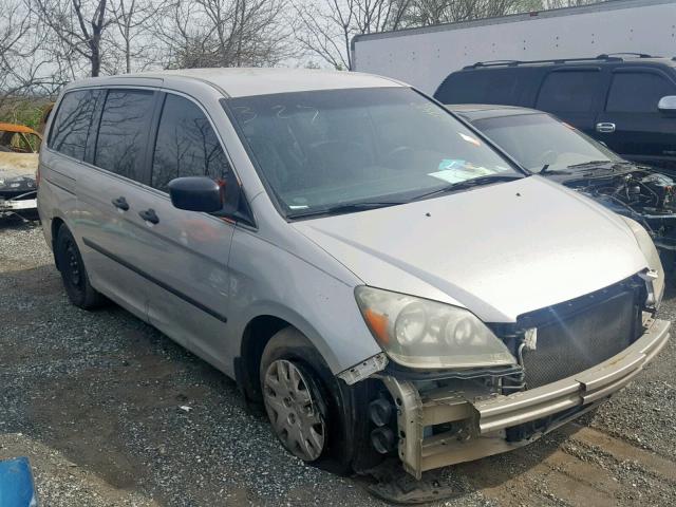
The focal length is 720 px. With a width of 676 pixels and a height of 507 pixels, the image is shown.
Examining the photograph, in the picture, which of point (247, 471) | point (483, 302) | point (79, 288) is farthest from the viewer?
point (79, 288)

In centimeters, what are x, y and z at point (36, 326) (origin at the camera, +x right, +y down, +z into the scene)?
(-229, 56, 550)

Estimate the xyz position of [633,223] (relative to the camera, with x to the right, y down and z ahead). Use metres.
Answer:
(1.62, -0.17, 3.97)

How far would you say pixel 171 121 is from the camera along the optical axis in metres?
4.23

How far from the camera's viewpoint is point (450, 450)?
288cm

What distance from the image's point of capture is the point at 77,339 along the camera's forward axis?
5.20m

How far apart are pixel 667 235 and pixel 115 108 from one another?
166 inches

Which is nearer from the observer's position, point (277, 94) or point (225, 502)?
point (225, 502)

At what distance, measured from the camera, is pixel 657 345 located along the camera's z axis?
3.38 meters

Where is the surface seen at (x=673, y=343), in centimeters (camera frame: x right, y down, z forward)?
(220, 59, 473)

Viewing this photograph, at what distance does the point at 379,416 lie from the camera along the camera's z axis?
2.87 metres

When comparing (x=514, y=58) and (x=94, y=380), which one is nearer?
(x=94, y=380)

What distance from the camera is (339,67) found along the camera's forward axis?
2308 cm

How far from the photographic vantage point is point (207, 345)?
3.92 metres

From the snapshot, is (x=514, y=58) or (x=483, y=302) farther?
(x=514, y=58)

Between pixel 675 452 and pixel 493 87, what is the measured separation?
6230 mm

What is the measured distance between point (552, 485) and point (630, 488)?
32 centimetres

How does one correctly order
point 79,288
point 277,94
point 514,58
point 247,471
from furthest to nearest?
point 514,58
point 79,288
point 277,94
point 247,471

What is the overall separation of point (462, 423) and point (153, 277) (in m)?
2.20

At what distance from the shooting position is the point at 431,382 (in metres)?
2.83

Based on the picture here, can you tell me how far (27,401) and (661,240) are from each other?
15.2 feet

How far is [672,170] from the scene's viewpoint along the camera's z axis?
7.35 metres

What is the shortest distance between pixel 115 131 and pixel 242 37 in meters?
13.8
